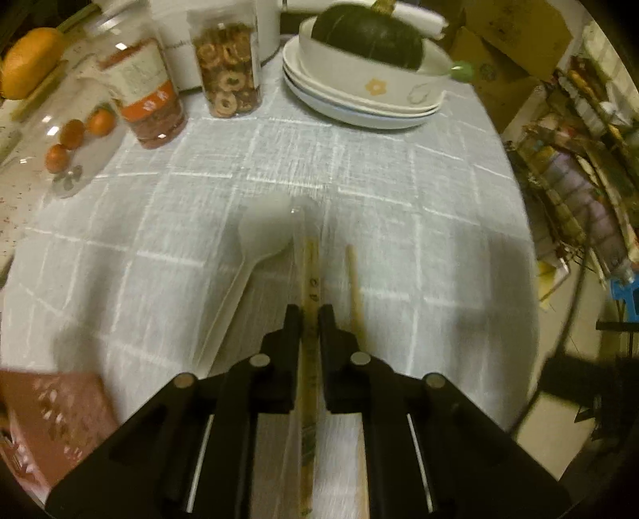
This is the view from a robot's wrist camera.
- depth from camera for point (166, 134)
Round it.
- 0.18 metres
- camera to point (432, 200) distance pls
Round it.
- 0.18 metres
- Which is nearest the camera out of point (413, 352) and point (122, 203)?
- Point (413, 352)
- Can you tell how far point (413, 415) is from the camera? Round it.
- 0.06 metres
